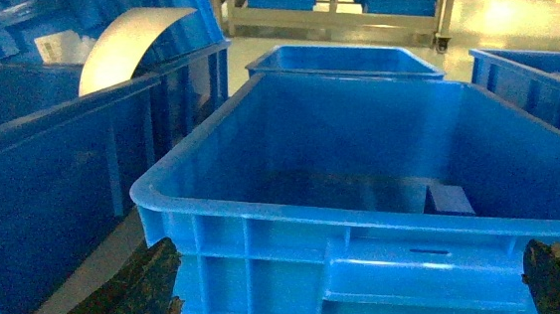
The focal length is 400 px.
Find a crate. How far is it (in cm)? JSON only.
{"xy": [373, 62], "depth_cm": 100.3}
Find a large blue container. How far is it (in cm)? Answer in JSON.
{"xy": [322, 282], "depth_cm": 20.5}
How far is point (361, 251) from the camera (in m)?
0.20
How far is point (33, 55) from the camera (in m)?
0.63
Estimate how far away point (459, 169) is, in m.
0.58
